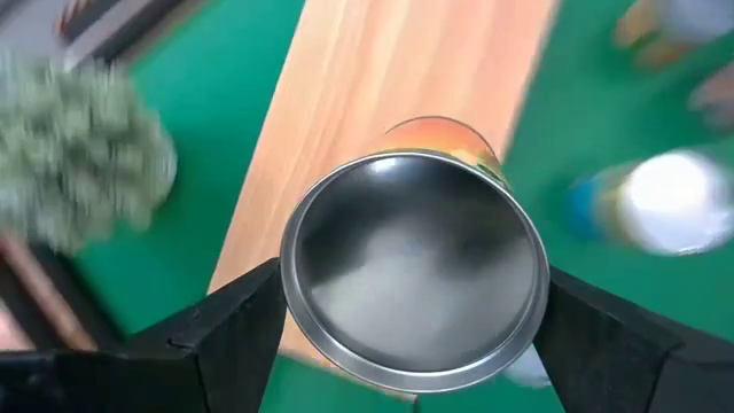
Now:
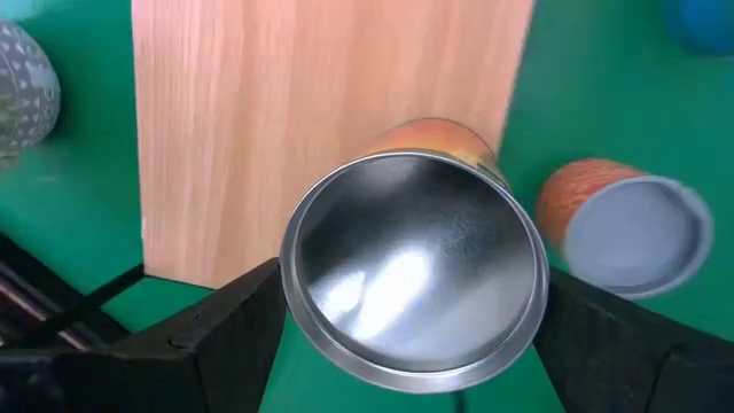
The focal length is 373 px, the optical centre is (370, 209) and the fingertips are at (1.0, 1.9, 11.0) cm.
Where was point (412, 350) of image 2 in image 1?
[410, 349]
